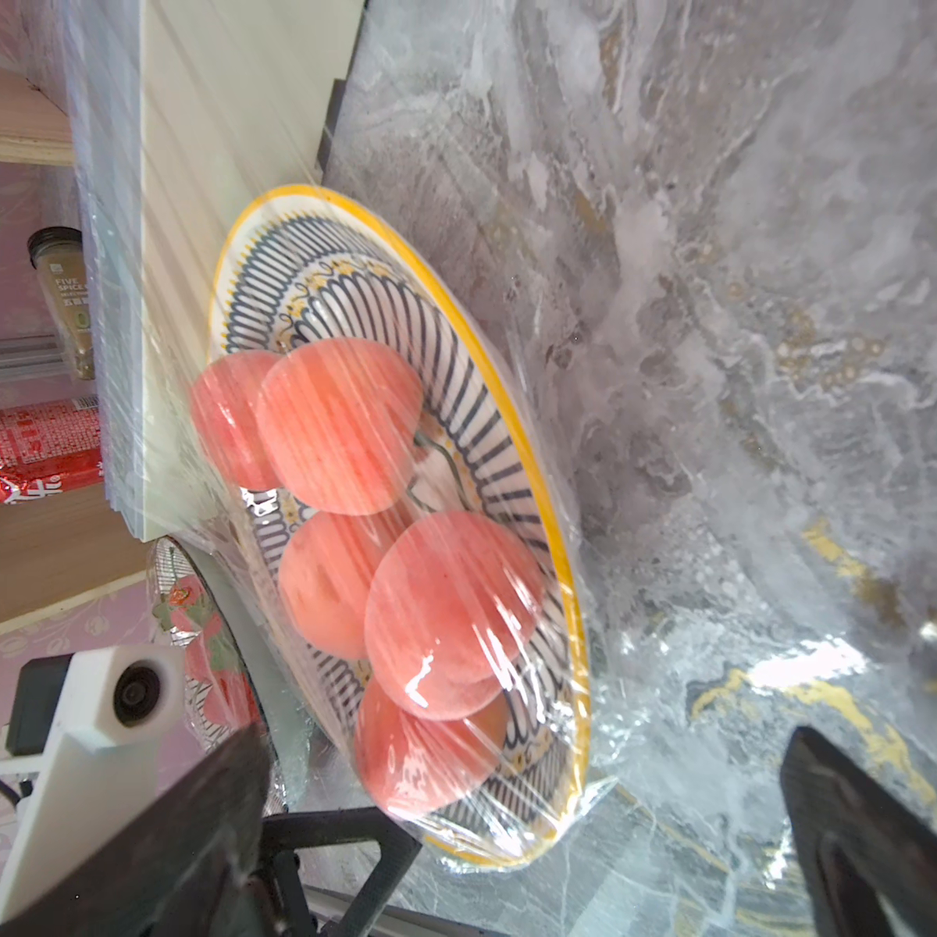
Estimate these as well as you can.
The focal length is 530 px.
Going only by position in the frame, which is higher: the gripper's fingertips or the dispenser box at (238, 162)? the dispenser box at (238, 162)
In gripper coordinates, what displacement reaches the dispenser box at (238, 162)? left 9.0 cm, up 9.2 cm, forward 12.5 cm
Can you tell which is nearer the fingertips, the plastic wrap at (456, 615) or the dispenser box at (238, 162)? plastic wrap
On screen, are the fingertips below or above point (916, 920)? above
